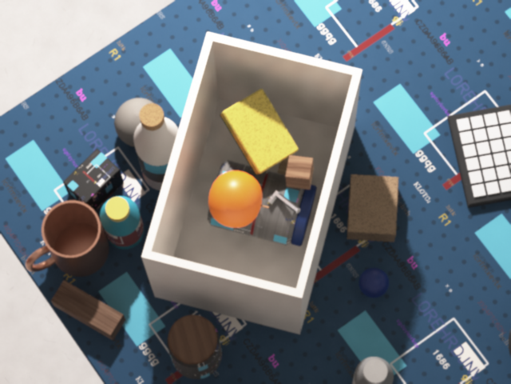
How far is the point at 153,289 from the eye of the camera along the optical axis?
2.179 meters

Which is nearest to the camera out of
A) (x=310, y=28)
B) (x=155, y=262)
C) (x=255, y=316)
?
(x=155, y=262)

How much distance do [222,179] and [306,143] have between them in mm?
223

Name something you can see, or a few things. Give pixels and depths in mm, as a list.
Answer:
- hex key [283,201]: 2133 mm
- bottle [122,222]: 2156 mm

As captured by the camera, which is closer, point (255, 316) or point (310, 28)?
point (255, 316)

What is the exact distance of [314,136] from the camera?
7.486 feet

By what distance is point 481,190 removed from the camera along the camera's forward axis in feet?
7.355

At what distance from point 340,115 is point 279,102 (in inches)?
3.36

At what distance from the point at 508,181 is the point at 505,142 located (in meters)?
0.055

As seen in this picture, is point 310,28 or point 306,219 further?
point 310,28

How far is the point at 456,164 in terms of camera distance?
7.449 ft

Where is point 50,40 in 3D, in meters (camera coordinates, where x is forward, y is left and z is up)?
(3.286, 0.403, 0.298)

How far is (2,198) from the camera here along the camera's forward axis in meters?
2.267

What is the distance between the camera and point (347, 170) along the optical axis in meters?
2.271

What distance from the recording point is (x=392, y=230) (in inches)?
86.80

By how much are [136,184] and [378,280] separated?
1.169 feet

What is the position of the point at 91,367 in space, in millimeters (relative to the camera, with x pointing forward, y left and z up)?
(3102, 305, -326)

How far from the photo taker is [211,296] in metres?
2.125
